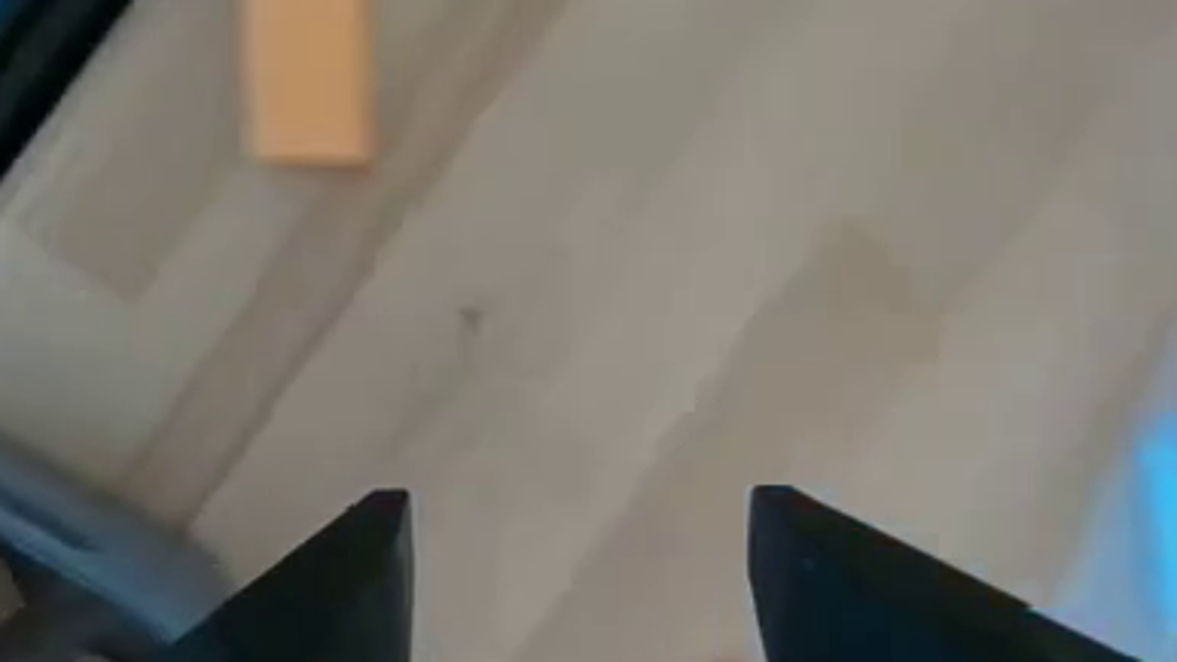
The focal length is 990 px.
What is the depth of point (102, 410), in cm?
27.6
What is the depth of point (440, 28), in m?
0.279
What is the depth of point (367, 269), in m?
0.278
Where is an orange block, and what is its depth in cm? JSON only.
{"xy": [306, 38], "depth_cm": 26.4}
